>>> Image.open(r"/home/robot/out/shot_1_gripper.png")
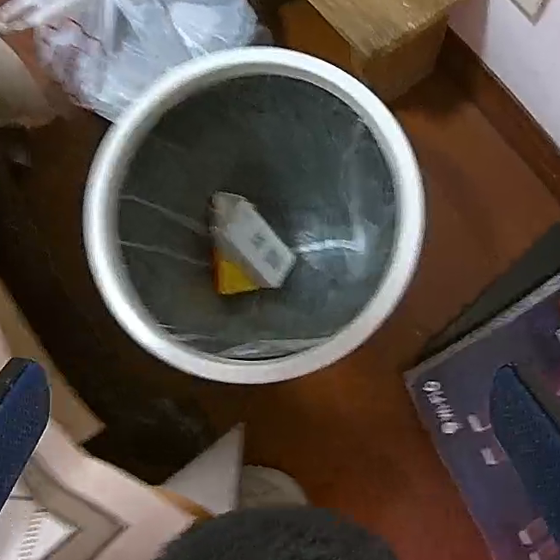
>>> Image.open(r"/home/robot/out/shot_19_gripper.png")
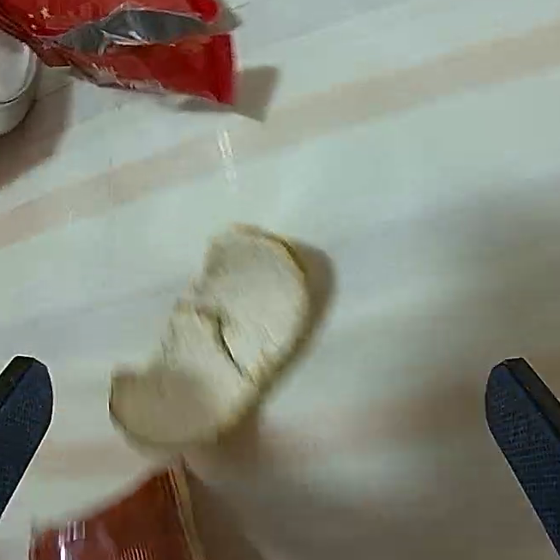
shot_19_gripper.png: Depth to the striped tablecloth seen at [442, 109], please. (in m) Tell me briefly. I'd estimate 0.134 m.
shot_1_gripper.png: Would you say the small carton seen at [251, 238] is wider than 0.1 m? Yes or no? No
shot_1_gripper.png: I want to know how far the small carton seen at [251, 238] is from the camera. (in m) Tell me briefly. Somewhere near 0.580 m.
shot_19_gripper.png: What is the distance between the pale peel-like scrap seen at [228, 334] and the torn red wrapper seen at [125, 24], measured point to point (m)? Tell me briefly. About 0.088 m.
